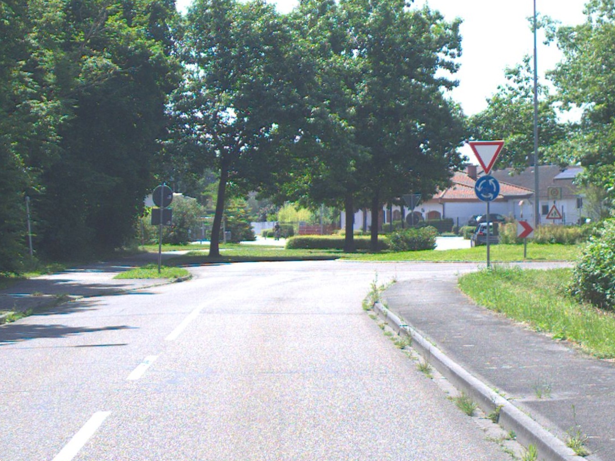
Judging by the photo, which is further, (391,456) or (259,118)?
(259,118)

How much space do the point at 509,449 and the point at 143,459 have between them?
243 centimetres

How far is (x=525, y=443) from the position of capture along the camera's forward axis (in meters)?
13.1

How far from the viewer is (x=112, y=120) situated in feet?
214

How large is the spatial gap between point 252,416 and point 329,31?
2315 inches

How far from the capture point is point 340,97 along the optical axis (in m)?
70.1

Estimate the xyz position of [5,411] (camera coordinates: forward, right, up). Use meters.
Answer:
(15.04, -2.40, -1.43)

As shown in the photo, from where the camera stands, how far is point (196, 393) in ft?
53.7

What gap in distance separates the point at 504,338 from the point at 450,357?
2.00m

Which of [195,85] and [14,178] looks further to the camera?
[195,85]

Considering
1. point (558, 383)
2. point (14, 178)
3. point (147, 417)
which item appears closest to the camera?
point (147, 417)

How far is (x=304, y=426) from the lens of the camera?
13.8 metres

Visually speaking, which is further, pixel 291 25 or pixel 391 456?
pixel 291 25

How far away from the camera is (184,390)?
16623mm

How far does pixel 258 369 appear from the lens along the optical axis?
18724mm

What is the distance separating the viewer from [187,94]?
70.6 metres

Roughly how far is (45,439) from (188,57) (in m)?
54.7

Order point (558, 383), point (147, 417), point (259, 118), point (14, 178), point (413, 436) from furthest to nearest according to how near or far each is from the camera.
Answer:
point (259, 118) > point (14, 178) > point (558, 383) > point (147, 417) > point (413, 436)

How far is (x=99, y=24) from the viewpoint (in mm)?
66004

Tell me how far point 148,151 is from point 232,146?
322 inches

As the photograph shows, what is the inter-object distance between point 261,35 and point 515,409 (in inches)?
2232

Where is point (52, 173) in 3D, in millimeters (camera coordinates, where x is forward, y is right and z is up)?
(56092, -7540, 1665)

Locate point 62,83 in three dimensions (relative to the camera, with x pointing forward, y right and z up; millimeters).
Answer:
(60922, -7849, 4669)
